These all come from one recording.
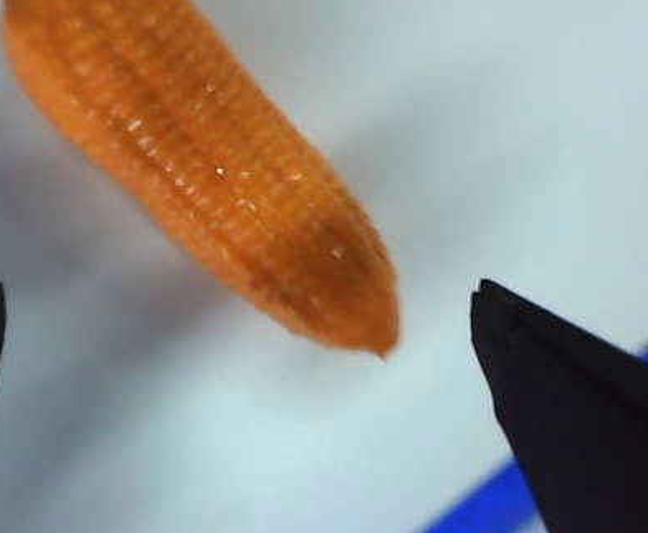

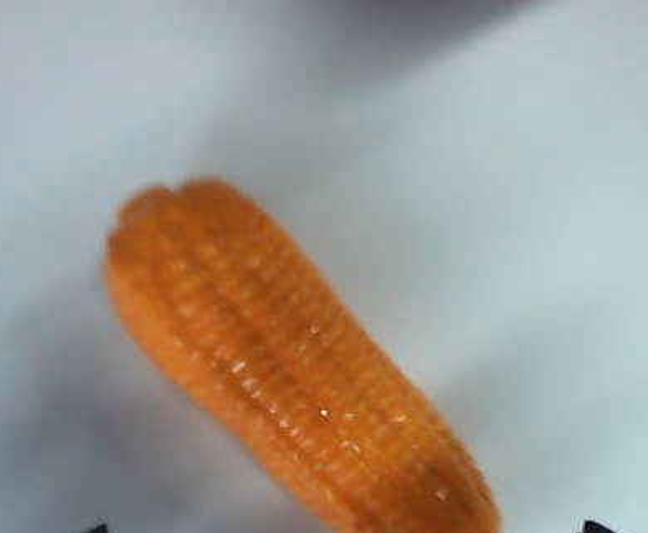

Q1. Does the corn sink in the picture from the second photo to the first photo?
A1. no

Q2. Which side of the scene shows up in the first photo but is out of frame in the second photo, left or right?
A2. right

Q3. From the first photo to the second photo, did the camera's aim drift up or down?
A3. up

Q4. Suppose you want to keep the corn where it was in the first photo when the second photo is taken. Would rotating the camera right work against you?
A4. no

